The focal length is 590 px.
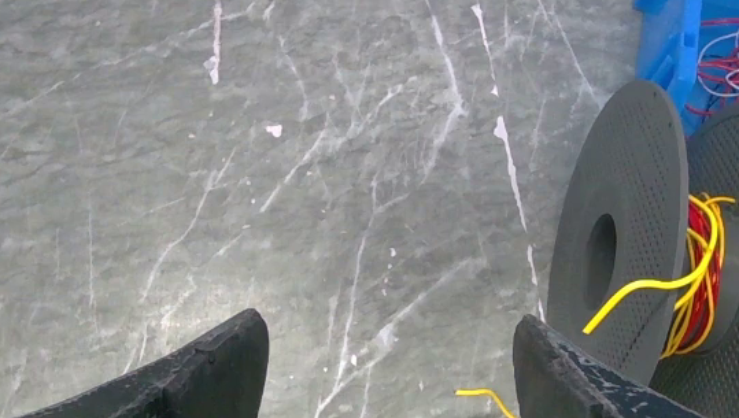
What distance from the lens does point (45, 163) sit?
18.22 inches

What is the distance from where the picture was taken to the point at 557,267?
1.320ft

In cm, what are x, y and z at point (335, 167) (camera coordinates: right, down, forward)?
(-2.5, -3.1, 46.1)

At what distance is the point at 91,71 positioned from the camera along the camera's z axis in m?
0.497

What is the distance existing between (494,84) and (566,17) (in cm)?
10.2

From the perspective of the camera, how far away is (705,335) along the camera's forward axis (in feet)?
0.924

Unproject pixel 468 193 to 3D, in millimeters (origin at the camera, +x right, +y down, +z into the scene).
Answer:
(76, -11, 451)

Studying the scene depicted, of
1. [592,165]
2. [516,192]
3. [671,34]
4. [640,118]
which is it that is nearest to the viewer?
[640,118]

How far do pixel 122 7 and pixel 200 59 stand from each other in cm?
8.7

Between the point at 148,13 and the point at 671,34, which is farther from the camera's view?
the point at 148,13

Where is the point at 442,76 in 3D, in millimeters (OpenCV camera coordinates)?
(61, -109, 496)

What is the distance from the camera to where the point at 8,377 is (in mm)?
397

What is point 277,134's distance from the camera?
1.551 ft

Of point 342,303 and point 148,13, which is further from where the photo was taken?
point 148,13

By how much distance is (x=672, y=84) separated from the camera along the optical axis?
36.8 centimetres

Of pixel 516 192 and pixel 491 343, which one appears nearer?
pixel 491 343

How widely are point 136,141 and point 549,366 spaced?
1.408 feet

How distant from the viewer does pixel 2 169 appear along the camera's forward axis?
1.512 feet

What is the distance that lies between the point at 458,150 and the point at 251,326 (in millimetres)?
354

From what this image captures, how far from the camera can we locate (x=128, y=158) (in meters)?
0.464

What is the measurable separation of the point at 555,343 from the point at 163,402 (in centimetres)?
7.2

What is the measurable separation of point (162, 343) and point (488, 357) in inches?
8.78

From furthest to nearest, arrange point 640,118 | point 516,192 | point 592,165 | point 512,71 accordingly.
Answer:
point 512,71, point 516,192, point 592,165, point 640,118
